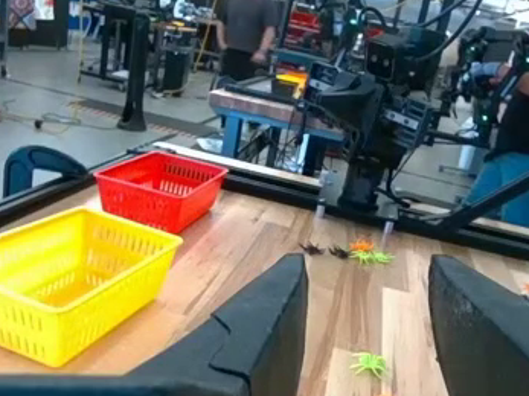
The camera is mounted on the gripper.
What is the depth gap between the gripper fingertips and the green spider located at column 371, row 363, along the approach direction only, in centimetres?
25cm

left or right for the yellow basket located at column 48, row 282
left

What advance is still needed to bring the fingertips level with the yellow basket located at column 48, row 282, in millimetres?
279mm

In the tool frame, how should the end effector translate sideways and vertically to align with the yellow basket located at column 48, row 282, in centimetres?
left by 26cm; down by 16cm

